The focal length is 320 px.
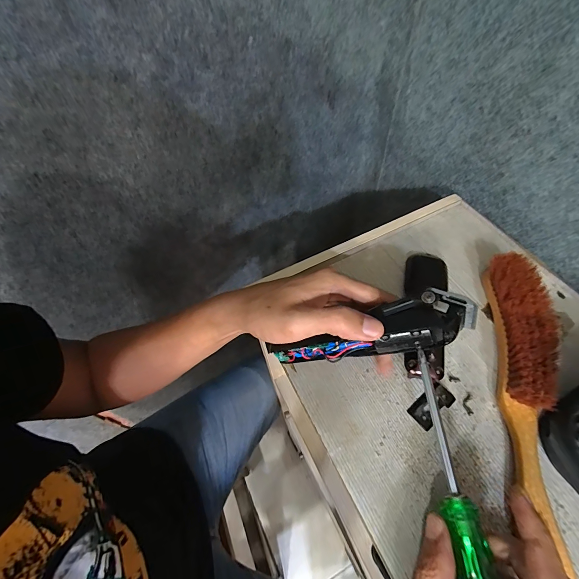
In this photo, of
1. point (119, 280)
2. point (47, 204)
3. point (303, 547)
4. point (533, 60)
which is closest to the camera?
point (533, 60)

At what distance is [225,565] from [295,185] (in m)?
0.613

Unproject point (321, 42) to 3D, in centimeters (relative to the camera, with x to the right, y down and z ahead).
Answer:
(4.3, -33.2, 41.7)

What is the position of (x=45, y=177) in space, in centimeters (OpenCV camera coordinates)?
(-29.0, -13.3, 38.2)

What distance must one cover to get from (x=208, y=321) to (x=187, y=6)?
0.326 meters

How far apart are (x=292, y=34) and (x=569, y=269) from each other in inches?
17.20

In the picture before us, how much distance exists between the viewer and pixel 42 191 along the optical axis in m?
0.392

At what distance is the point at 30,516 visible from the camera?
0.236m

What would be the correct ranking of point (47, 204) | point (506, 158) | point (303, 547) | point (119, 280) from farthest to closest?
point (303, 547) → point (119, 280) → point (47, 204) → point (506, 158)

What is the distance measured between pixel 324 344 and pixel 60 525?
24.7 cm

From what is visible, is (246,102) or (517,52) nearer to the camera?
(517,52)

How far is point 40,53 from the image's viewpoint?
0.304m

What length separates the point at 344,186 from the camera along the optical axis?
0.653m

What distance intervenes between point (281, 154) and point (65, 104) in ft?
0.950

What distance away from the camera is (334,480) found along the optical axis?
0.495 m

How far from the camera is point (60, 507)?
0.873 ft

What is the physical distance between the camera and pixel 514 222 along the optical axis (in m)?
0.389

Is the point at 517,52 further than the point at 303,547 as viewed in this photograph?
No

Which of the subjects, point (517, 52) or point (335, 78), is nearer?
point (517, 52)

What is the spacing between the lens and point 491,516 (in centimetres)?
23.3

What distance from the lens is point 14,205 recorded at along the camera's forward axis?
0.389 meters

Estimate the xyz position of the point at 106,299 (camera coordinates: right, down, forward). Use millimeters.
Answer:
(-324, 16, 574)

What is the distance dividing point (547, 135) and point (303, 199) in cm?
38.9
